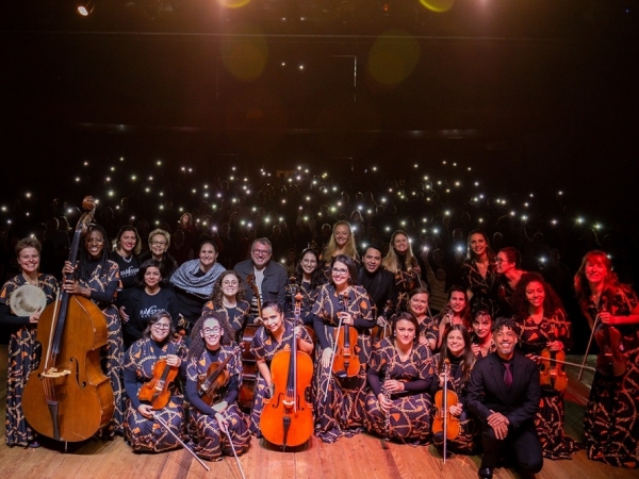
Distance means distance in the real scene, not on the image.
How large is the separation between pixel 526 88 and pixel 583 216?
3.22 meters

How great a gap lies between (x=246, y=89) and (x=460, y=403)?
31.9 ft

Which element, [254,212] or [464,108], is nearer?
[254,212]

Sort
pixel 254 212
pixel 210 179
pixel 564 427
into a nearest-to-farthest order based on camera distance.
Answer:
pixel 564 427 < pixel 254 212 < pixel 210 179

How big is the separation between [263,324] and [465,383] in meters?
1.61

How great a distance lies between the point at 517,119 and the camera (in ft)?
36.7

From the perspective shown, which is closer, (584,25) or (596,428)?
(596,428)

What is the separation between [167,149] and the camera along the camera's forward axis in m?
13.9

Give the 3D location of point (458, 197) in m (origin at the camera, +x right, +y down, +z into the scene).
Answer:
(3.19, -0.97, 12.04)

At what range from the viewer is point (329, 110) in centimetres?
1223

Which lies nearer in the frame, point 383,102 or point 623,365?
point 623,365

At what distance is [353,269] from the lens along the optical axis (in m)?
4.43

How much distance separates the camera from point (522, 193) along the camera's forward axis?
11526mm

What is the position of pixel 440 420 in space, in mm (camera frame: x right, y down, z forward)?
(886, 1334, 3849)

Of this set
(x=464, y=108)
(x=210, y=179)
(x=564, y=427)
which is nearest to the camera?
(x=564, y=427)

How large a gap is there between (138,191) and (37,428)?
8.11m

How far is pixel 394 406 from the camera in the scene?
157 inches

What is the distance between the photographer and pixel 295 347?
370 cm

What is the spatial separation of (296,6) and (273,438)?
5395mm

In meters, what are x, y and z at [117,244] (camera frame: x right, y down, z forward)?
(-1.94, 0.05, 4.98)

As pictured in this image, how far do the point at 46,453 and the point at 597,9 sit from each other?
7.62m

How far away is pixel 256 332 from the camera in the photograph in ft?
13.6

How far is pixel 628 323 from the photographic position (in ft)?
12.3
